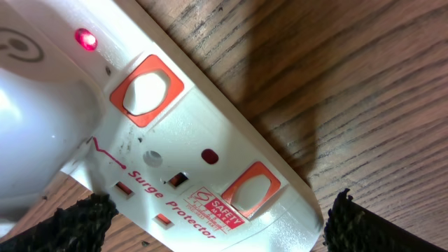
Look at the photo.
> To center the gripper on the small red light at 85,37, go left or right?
left
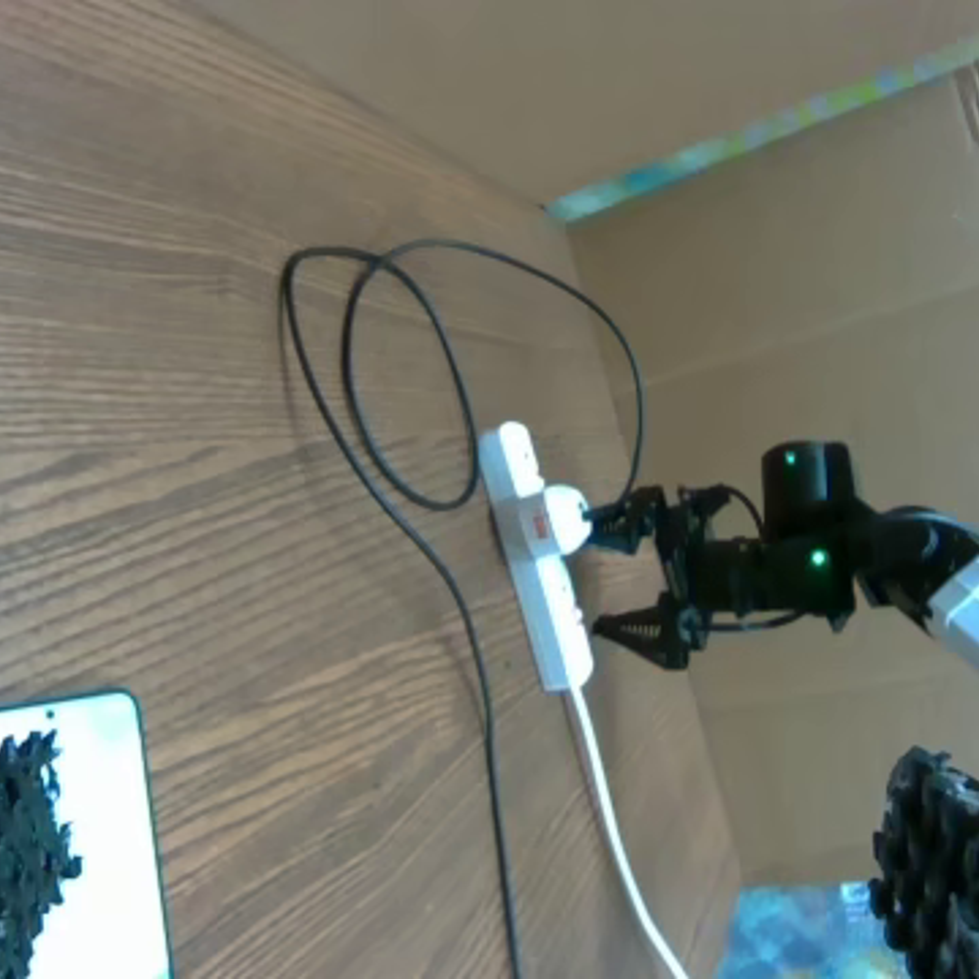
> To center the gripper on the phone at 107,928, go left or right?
left
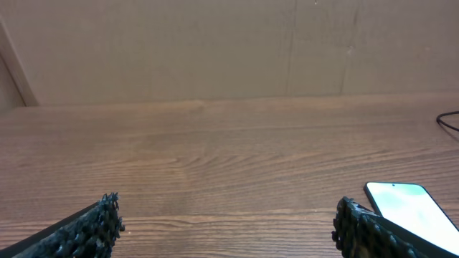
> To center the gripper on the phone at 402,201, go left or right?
right
